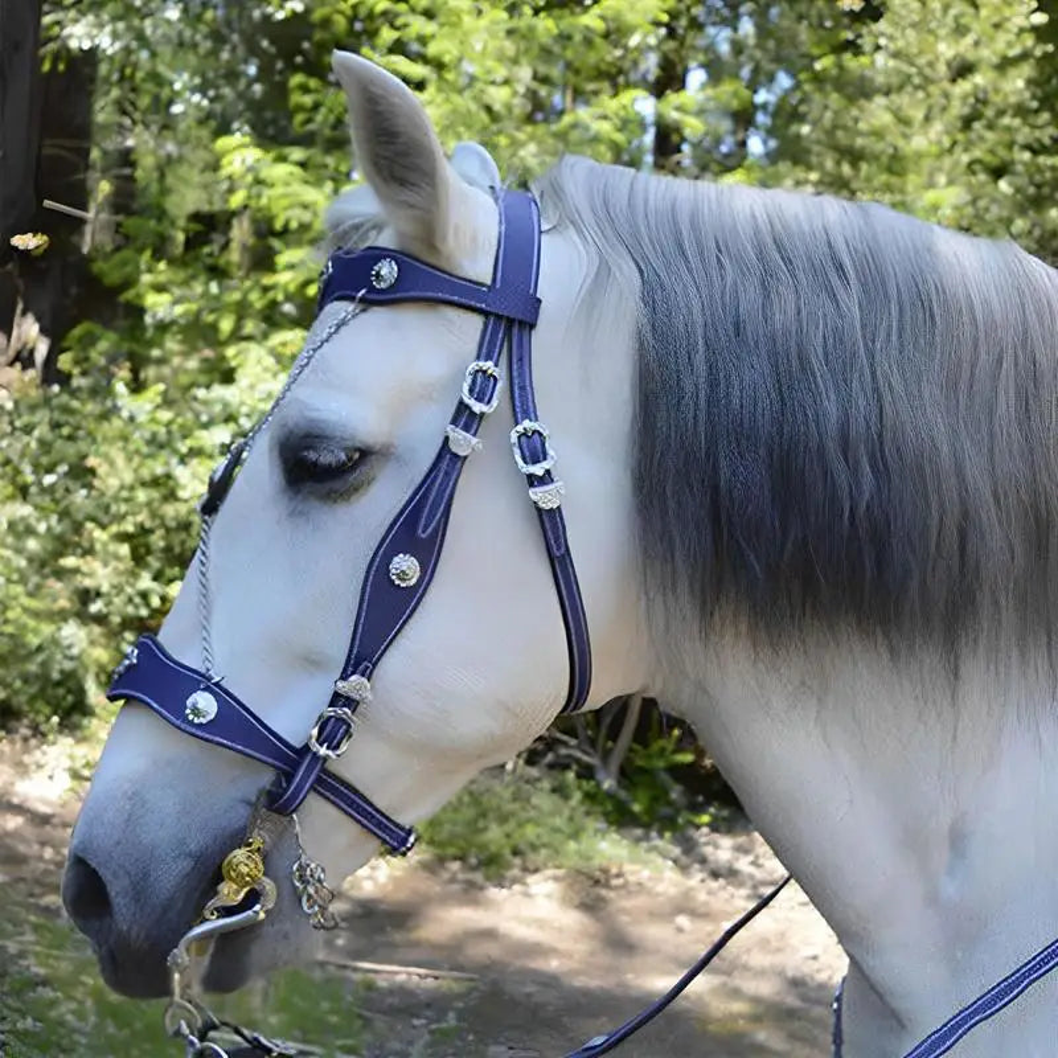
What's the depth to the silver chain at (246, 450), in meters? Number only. 1.278
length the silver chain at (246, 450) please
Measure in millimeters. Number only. 280
